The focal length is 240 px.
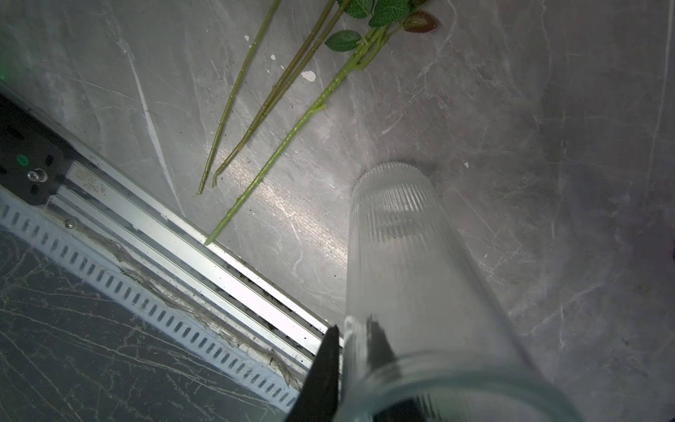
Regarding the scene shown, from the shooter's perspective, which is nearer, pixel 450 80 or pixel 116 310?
pixel 450 80

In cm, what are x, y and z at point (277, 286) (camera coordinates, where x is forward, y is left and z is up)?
(27.7, 8.8, -9.0)

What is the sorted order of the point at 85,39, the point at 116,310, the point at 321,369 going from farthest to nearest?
the point at 116,310 > the point at 85,39 > the point at 321,369

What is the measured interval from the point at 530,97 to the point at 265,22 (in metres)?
0.260

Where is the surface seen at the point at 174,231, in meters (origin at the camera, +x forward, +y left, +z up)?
(0.259, 0.196, -0.029)

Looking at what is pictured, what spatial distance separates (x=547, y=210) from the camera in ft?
0.838

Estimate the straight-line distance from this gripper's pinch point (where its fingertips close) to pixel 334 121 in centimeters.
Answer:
19.0

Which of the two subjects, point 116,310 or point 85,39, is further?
point 116,310

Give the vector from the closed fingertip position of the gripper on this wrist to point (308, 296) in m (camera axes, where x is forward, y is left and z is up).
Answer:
(0.183, 0.051, -0.052)

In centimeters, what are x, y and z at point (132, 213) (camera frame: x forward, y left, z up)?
(25.2, 23.6, -1.0)

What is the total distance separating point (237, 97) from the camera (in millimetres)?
230

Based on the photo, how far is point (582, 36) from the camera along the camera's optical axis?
0.219 m

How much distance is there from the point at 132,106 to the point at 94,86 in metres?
0.037

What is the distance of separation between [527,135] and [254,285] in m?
0.332

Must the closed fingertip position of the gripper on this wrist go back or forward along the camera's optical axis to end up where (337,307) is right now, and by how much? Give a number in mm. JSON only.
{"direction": "forward", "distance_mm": 185}

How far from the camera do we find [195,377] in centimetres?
29.6

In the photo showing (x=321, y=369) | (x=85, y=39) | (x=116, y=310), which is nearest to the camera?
(x=321, y=369)

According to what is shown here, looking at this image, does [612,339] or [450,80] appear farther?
[612,339]

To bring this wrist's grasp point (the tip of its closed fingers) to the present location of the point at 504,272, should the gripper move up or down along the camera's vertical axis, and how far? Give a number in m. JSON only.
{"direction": "down", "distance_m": 0.023}

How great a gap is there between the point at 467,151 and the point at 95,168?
15.11 inches

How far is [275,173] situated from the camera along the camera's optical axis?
246mm

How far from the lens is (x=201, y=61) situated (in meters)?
0.223

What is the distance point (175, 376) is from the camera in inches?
11.56

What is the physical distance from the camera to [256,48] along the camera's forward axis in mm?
221

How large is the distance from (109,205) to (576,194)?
19.57 inches

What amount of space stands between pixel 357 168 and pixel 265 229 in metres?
0.118

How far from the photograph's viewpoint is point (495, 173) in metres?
0.247
